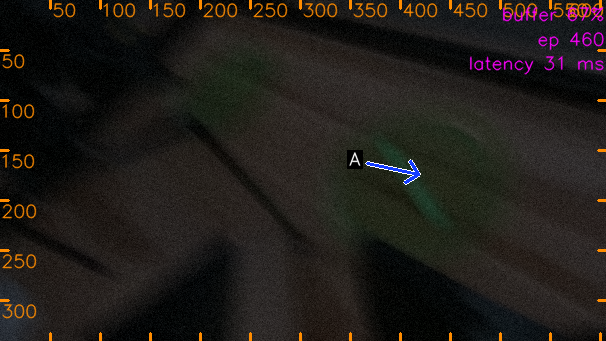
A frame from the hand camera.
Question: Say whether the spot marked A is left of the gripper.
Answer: No.

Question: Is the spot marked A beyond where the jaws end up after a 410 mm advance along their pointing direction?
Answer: No.

